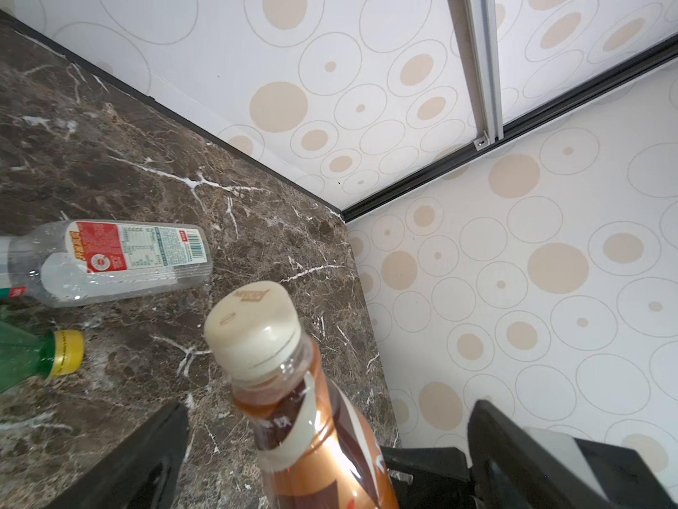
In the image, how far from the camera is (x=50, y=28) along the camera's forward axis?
1.013 feet

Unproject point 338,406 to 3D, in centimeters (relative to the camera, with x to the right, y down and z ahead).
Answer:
(0.0, 5.9, 11.9)

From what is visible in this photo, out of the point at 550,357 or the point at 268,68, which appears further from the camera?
the point at 550,357

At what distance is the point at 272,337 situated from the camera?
0.297 feet

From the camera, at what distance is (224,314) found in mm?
96

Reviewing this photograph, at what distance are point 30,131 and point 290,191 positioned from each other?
0.421 metres

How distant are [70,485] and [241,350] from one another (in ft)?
0.806

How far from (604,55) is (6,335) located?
0.945 m

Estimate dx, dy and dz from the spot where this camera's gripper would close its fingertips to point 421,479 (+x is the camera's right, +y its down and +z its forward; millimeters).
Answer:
(58, 85, 91)

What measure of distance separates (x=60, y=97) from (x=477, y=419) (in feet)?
1.441

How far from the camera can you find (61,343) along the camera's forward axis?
0.630 ft

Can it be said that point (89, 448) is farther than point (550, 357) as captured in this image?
No

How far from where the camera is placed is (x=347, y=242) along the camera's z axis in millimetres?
812

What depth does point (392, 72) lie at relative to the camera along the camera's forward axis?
50.2 cm

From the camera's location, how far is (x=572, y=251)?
64.3cm

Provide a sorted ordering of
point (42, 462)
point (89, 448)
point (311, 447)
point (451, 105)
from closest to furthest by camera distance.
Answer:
point (311, 447)
point (42, 462)
point (89, 448)
point (451, 105)

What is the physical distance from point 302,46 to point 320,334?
1.483 ft

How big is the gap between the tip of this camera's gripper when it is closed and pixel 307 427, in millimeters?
15

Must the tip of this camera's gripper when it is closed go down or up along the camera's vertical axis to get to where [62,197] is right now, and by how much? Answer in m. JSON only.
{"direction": "up", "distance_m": 0.101}

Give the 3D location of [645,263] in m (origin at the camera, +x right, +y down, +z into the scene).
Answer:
(0.597, 0.016, 0.587)

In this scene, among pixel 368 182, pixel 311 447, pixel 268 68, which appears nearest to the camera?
pixel 311 447

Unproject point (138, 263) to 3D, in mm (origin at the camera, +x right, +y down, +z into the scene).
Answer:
(-177, 8, 242)

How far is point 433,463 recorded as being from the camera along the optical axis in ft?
0.611

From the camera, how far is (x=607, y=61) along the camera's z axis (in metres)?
0.609

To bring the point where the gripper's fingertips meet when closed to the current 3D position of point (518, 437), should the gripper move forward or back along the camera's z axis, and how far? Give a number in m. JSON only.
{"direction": "back", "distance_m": 0.017}

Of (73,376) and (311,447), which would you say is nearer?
(311,447)
